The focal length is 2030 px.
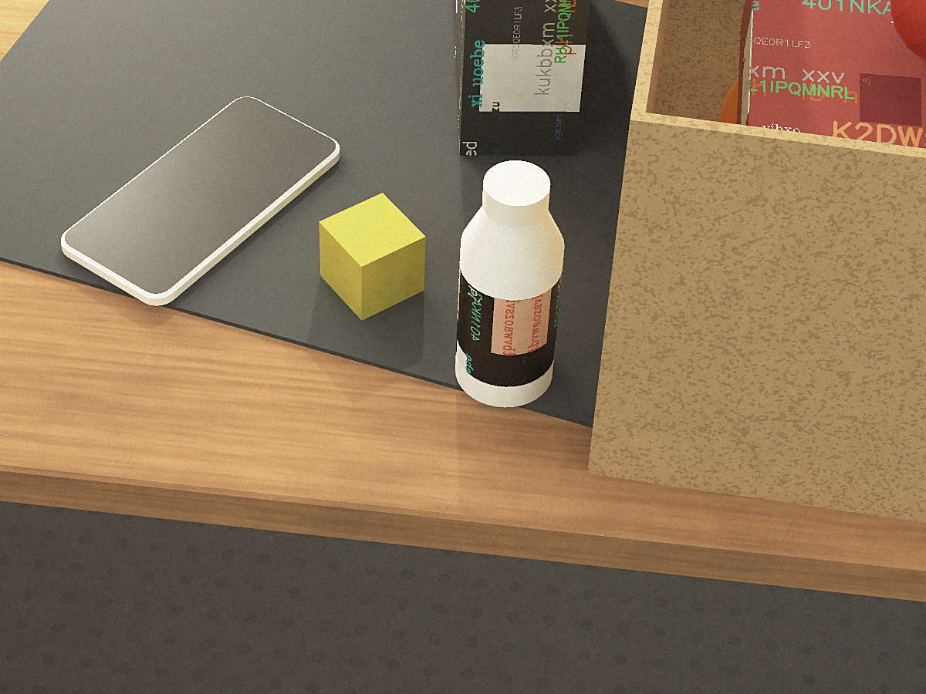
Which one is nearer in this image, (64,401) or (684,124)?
(684,124)

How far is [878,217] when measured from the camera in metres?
0.815

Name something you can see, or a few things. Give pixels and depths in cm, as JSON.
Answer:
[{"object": "phone", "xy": [200, 200], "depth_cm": 106.3}, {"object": "cube", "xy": [372, 256], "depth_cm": 99.7}]

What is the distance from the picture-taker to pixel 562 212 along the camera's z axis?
1.078 metres

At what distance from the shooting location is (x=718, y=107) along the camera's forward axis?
1.140m

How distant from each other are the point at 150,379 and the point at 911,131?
38.4 centimetres

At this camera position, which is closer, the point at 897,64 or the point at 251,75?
the point at 897,64

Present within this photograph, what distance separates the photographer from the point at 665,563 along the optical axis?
94.8cm

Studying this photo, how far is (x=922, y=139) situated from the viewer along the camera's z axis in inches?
37.75

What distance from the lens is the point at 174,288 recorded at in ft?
3.349

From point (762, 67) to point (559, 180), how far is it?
15.4cm

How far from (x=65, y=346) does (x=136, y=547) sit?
35.22 inches

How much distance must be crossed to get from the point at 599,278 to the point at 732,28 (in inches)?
8.88

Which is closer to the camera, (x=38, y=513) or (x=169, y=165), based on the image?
(x=169, y=165)

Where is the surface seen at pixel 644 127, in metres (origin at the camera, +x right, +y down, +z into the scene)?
(0.072, -0.087, 0.801)

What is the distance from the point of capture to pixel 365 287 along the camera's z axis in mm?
1004

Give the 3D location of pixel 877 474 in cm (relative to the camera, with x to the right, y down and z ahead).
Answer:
(18.9, 5.8, 92.8)

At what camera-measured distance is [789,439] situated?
3.020 ft
